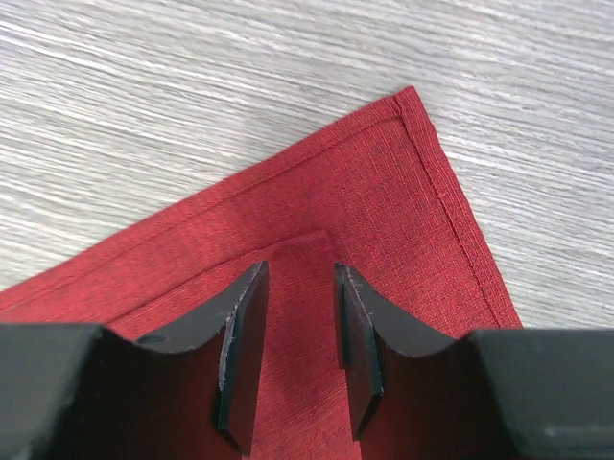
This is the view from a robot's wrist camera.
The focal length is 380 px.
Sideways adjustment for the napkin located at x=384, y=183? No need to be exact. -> My estimate is 34 millimetres right.
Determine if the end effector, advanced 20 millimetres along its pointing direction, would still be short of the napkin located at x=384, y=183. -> yes
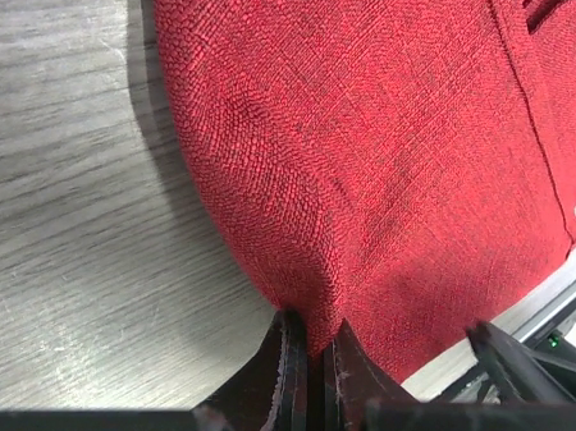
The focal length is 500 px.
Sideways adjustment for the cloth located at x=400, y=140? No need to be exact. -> My estimate is 27 millimetres right.
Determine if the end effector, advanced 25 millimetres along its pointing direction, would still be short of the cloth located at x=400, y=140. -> yes
